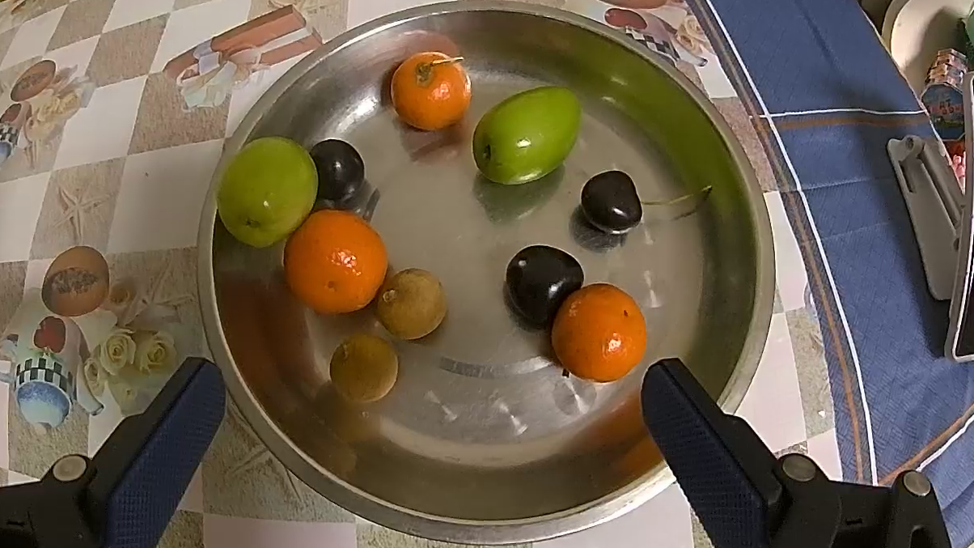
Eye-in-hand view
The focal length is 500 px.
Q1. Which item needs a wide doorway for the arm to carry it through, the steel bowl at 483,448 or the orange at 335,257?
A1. the steel bowl

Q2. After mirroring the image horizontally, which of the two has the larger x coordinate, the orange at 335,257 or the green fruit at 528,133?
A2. the orange

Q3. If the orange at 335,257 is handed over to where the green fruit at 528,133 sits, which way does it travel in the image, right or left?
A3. right

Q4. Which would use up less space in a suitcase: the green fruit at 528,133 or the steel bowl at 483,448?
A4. the green fruit

